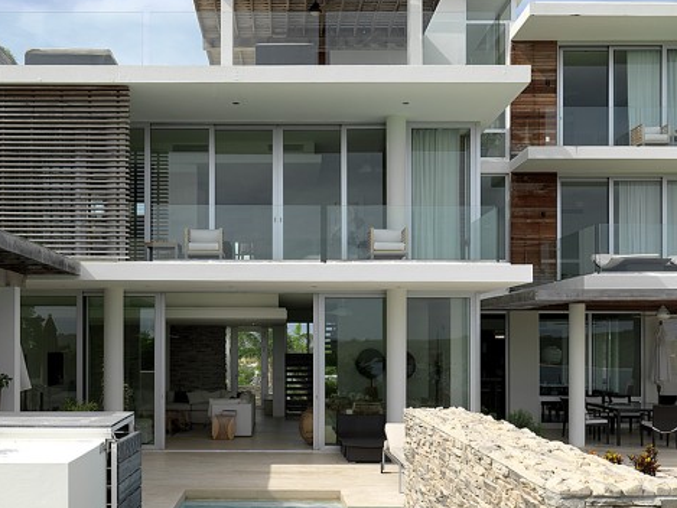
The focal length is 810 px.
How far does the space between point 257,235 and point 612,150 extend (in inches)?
344

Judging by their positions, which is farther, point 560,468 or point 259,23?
point 259,23

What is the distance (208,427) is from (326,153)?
6520 mm

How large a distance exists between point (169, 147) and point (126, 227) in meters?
2.10

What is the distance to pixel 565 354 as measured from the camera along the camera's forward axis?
20.0m

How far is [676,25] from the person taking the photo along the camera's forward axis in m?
18.5

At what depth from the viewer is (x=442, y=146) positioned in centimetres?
1577

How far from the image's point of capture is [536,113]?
19.1 metres

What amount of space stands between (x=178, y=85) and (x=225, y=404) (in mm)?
6572

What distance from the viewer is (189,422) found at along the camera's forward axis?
17.2 metres

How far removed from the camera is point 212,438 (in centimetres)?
1609

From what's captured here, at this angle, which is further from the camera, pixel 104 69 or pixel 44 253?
pixel 104 69

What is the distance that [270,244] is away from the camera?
46.4 feet

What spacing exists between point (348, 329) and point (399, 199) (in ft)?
8.42

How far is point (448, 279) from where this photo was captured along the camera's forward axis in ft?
46.0

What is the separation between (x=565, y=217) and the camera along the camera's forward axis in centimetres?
1947

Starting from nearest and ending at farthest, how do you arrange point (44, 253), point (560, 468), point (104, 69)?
point (560, 468)
point (44, 253)
point (104, 69)

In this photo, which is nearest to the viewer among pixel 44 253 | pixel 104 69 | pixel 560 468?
pixel 560 468

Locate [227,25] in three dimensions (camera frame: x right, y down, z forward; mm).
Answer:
(-2005, -4071, 14433)

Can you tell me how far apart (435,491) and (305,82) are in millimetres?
8871

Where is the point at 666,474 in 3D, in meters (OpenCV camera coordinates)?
(5.09, 3.46, 13.18)

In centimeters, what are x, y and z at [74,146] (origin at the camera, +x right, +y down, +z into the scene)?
(-460, -187, 1377)
